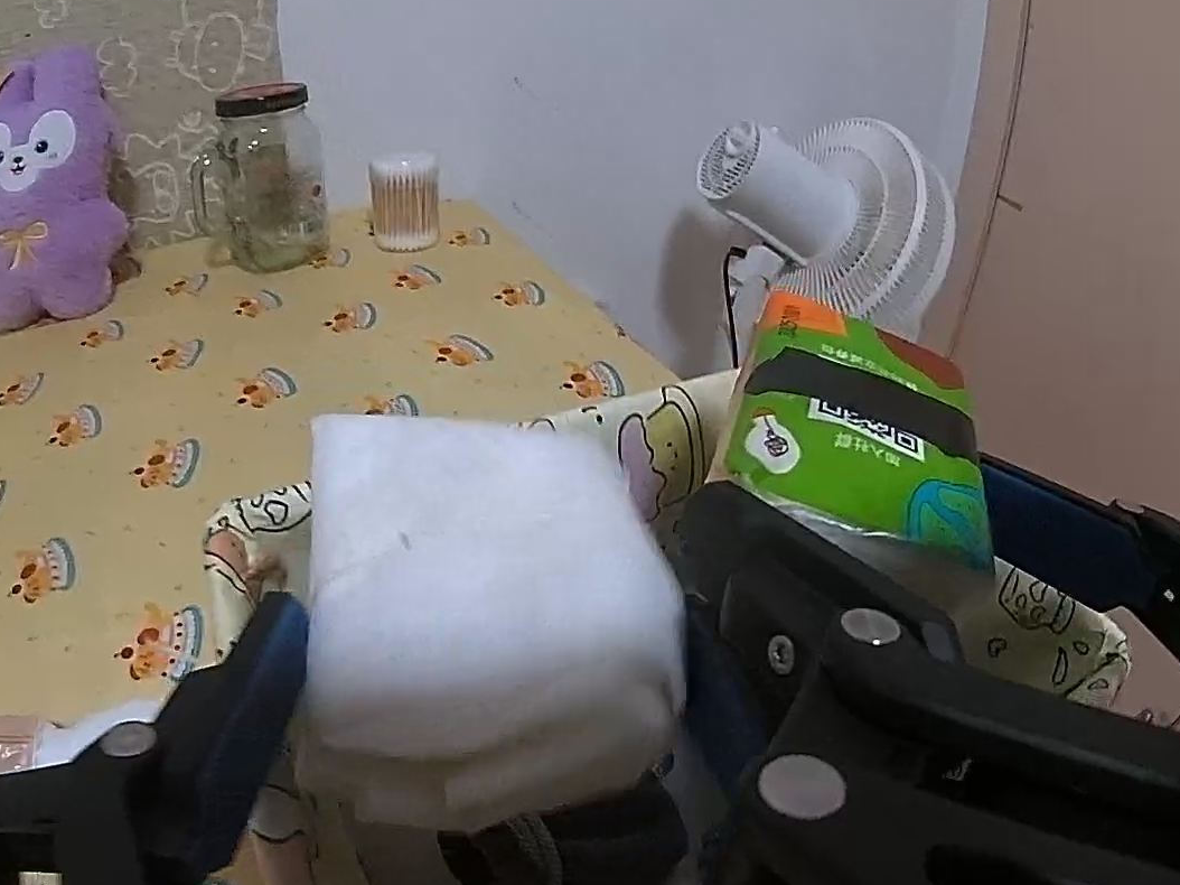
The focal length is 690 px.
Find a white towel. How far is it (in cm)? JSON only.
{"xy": [495, 651], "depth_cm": 9.7}
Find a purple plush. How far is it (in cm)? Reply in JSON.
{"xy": [47, 231], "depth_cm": 42.7}
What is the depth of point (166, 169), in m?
0.54
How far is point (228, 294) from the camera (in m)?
0.49
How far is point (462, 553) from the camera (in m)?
0.11
